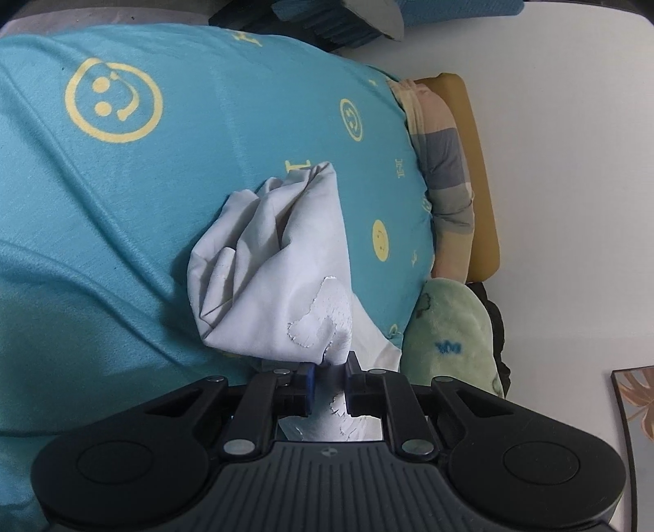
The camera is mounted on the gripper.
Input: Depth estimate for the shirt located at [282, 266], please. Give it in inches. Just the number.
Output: 5.5
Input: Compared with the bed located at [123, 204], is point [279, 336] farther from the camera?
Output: no
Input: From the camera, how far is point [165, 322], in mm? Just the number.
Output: 179
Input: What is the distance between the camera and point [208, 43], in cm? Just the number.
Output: 20.5
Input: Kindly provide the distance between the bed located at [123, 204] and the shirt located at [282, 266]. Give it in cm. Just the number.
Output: 11.4
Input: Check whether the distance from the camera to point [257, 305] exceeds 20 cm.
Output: no
